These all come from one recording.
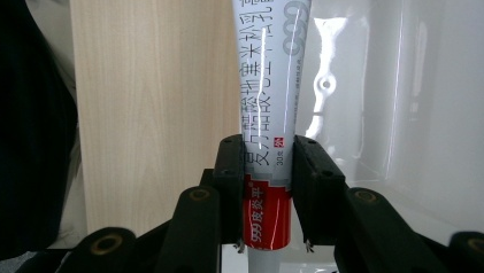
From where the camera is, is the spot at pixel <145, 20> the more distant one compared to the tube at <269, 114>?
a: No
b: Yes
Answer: b: Yes
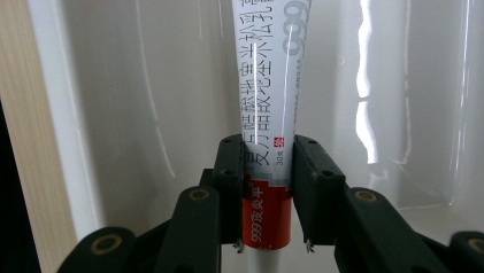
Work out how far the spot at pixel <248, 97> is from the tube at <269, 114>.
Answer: 0.4 in.
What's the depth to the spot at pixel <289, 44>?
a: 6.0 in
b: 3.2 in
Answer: b: 3.2 in
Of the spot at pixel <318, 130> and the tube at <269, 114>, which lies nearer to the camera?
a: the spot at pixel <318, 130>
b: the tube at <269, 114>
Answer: b: the tube at <269, 114>
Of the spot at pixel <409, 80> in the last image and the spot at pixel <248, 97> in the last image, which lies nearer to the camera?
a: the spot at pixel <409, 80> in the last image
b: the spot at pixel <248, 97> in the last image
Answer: b: the spot at pixel <248, 97> in the last image
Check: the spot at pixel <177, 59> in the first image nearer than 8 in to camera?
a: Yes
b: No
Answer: b: No
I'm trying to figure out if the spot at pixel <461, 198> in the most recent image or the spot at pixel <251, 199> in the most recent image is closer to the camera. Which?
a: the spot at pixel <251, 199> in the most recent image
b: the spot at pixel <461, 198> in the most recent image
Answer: a: the spot at pixel <251, 199> in the most recent image
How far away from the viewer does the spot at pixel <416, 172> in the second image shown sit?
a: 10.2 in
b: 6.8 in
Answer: b: 6.8 in
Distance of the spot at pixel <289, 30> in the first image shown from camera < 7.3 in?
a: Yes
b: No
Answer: a: Yes
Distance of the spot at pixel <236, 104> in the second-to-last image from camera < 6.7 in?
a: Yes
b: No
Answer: b: No
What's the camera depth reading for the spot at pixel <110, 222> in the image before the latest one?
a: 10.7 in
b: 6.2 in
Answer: a: 10.7 in
